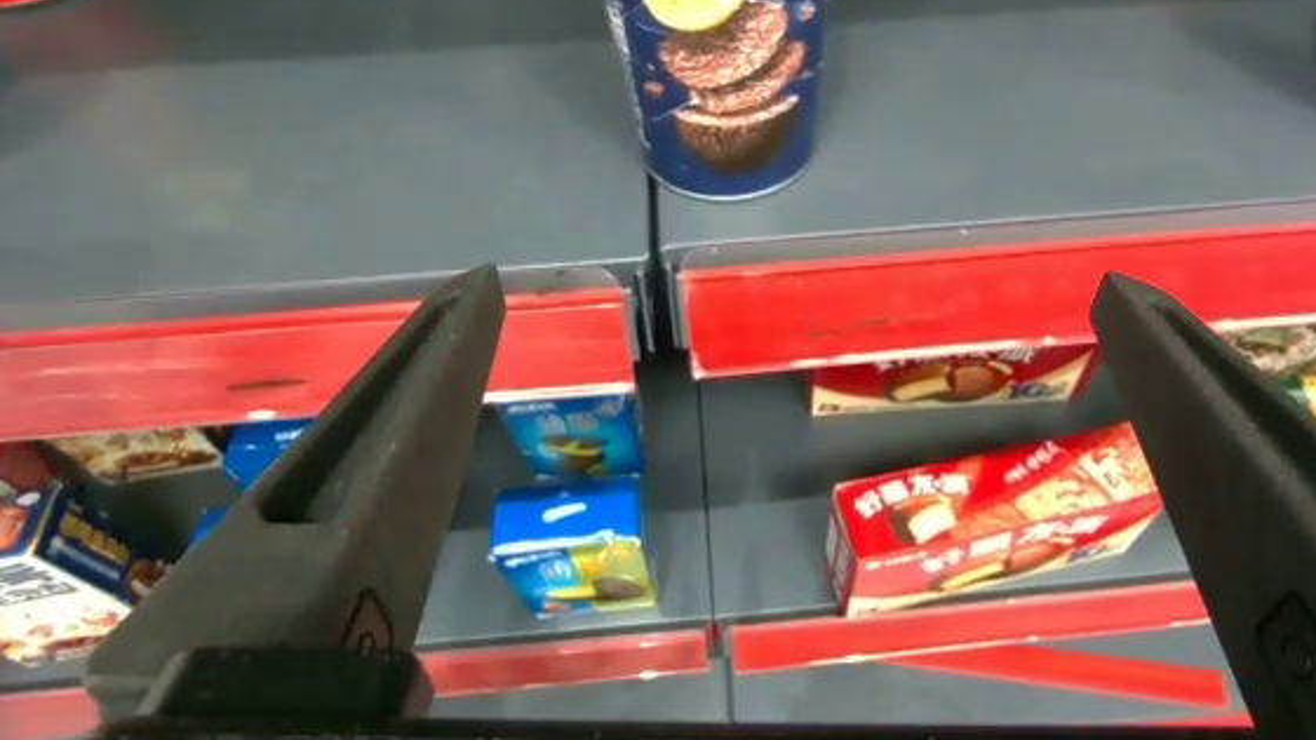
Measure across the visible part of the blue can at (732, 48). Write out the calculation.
Actual size ≈ 6.3 cm
Edge pixels: (621, 48), (821, 48)
Size in pixels = 821 - 621 = 200 px
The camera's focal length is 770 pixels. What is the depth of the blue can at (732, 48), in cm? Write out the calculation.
Distance = focal length * actual size / size in pixels = 770 * 6.3 / 200 = 24.3 cm
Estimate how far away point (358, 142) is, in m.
0.298
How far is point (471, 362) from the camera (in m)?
0.110
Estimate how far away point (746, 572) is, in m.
0.580
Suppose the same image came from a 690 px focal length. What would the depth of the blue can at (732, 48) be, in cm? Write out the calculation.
Distance = focal length * actual size / size in pixels = 690 * 6.3 / 200 = 21.7 cm
